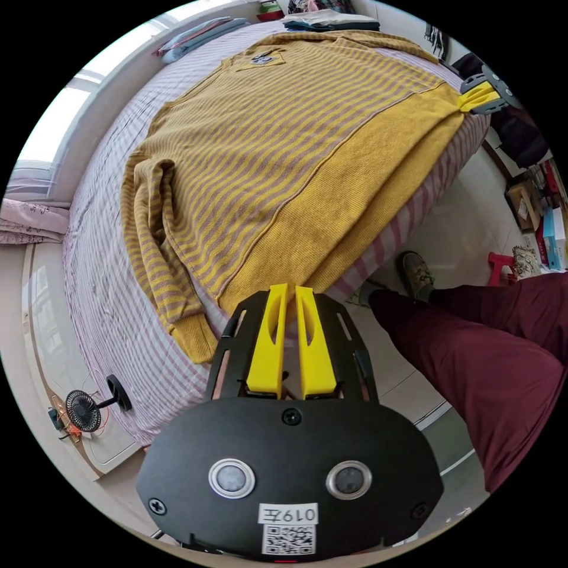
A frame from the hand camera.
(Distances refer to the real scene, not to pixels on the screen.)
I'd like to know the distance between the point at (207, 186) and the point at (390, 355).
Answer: about 82.6 cm
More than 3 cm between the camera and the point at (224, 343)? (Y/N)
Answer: Y
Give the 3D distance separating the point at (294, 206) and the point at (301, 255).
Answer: about 5.4 cm
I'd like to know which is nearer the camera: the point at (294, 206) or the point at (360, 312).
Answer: the point at (294, 206)
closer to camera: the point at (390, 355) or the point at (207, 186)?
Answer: the point at (207, 186)
